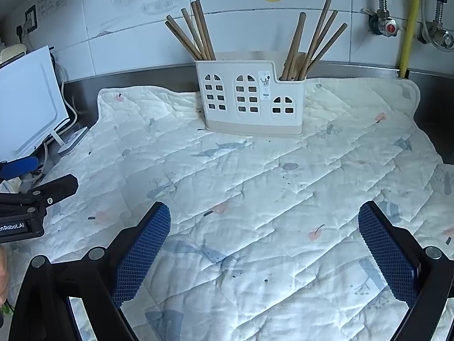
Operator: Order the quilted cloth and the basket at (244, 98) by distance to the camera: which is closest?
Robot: The quilted cloth sits closer.
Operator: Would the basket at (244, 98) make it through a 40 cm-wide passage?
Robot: Yes
